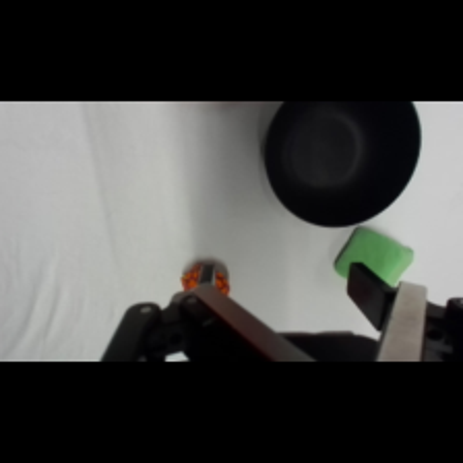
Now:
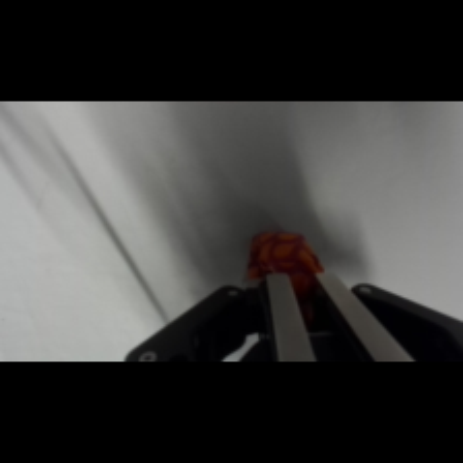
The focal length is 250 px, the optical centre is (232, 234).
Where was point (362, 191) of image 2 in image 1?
[242, 261]
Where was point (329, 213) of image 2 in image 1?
[227, 265]
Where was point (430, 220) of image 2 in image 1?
[264, 280]
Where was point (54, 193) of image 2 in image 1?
[117, 216]
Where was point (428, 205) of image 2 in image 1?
[265, 275]
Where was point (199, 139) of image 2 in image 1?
[187, 219]
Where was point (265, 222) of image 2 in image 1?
[201, 259]
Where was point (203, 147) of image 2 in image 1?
[187, 223]
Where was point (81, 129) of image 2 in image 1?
[140, 197]
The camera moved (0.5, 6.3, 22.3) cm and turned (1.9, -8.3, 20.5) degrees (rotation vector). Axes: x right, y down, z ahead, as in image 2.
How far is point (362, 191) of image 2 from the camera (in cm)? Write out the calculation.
In image 1: (242, 261)
Lens distortion: small
Corrected for the turn = (242, 261) rotated by (-1.9, 8.3, -20.5) degrees = (289, 258)
Shift in x = 289 - 362 = -73 px
Pixels from centre = 289 - 232 = 57 px
Depth = (focal length × move right - pixels from centre × move ahead) / shift = (250 × 0.5 - 57 × 22.3) / (-73) = (125 - 1271.1) / (-73) = -1146.1 / (-73) = 15.7 cm
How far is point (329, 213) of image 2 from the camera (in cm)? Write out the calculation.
In image 1: (227, 265)
Lens distortion: small
Corrected for the turn = (227, 265) rotated by (-1.9, 8.3, -20.5) degrees = (276, 267)
Shift in y = 267 - 213 = 54 px
Pixels from centre = 267 - 234 = 33 px
Depth = (focal length × move down - pixels from centre × move ahead) / shift = (250 × 6.3 - 33 × 22.3) / 54 = (1575 - 735.9) / 54 = 839.1 / 54 = 15.5 cm
